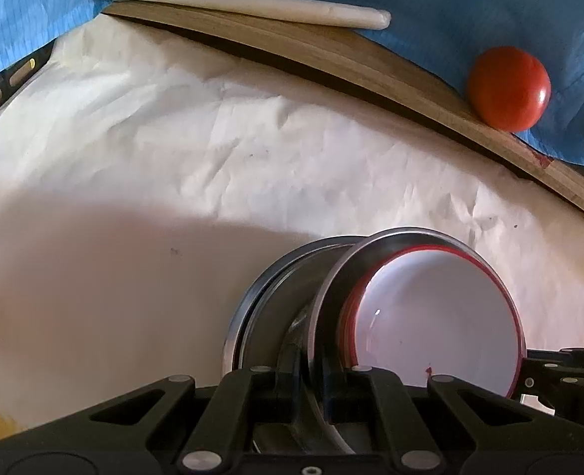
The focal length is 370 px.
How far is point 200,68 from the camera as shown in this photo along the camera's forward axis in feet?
1.02

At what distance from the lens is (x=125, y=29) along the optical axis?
0.896ft

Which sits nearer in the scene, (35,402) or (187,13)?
(35,402)

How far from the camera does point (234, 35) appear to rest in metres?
0.26

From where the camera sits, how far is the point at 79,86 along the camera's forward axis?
270 mm

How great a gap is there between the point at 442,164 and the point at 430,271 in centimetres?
18.1

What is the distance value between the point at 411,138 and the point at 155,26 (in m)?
0.25

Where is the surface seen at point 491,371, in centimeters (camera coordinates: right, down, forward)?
(9.8, 6.5, 15.7)

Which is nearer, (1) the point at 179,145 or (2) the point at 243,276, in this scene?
(2) the point at 243,276

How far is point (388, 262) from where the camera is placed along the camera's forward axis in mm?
164

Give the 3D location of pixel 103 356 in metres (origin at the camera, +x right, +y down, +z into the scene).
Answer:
(-0.111, 0.067, 0.190)

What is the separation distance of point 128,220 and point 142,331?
0.08m

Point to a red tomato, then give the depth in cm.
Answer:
(510, 87), 23.0 cm

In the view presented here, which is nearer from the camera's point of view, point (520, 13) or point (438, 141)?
point (520, 13)

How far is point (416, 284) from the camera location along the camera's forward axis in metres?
0.17

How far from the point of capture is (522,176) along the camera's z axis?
1.047ft

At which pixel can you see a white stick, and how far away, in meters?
(243, 6), 0.253 meters

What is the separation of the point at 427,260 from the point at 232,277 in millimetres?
121

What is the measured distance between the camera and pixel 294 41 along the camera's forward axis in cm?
26.0
